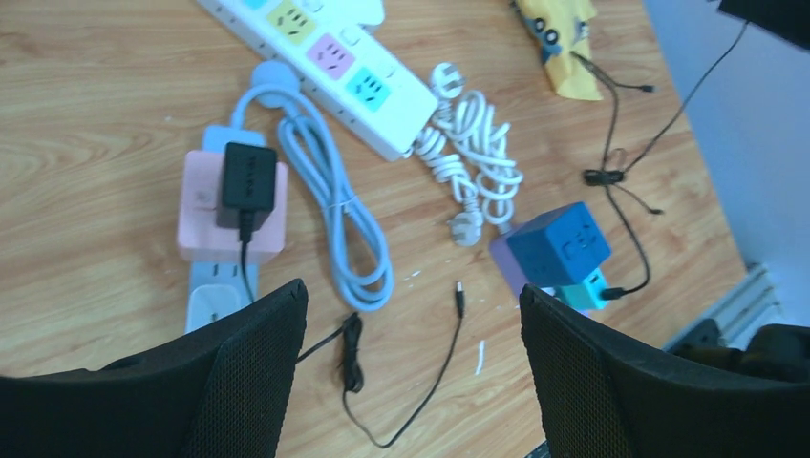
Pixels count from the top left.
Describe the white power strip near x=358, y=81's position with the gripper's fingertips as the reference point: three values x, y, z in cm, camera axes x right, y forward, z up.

-4.7, 21.8, 15.4

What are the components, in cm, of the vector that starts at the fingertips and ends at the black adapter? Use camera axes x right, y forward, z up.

-8.2, 5.4, 3.2

